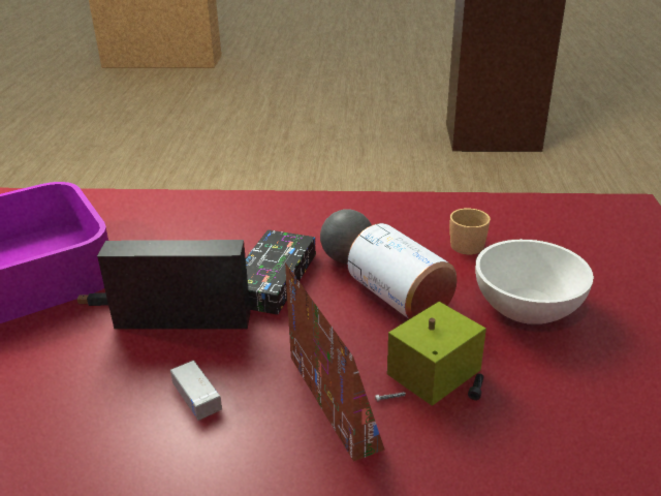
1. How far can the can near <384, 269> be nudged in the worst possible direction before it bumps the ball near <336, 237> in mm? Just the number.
15
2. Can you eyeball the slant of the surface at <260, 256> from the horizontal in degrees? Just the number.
0
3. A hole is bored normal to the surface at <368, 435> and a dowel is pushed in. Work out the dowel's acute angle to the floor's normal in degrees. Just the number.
90
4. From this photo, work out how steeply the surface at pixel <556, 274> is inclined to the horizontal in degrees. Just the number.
57
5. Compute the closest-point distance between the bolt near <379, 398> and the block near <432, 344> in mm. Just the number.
9
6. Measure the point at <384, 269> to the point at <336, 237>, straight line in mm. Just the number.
99
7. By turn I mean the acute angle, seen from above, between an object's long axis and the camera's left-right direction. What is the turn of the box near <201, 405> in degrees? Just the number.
57
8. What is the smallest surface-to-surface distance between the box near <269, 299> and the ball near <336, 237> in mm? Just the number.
8
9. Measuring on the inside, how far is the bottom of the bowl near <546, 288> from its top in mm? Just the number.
48
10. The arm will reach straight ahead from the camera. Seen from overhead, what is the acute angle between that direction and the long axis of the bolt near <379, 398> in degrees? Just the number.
79
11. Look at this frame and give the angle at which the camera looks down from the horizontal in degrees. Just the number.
32
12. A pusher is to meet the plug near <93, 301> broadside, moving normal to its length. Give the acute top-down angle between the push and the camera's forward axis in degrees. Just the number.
0
